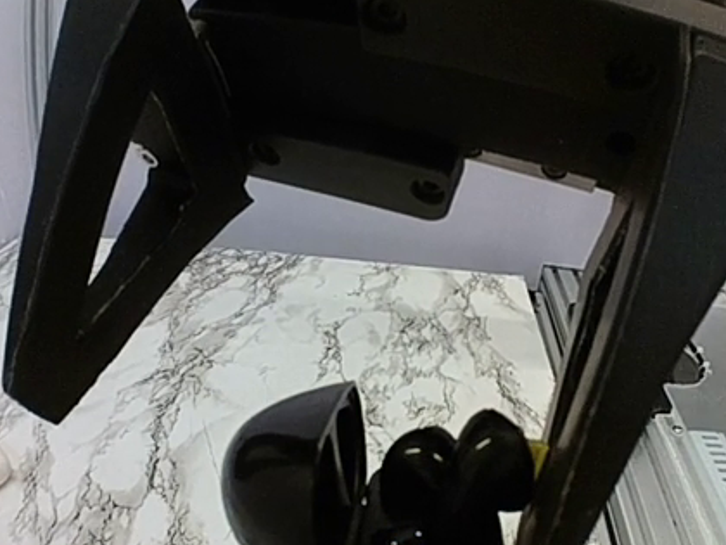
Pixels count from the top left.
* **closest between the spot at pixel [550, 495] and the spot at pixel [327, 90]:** The spot at pixel [550, 495].
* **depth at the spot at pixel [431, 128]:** 4.7 inches.
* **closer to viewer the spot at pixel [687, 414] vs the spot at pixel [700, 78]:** The spot at pixel [700, 78].
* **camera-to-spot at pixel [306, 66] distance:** 4.5 inches.
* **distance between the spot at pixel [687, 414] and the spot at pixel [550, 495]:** 19.7 inches.
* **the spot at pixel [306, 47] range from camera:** 4.3 inches.
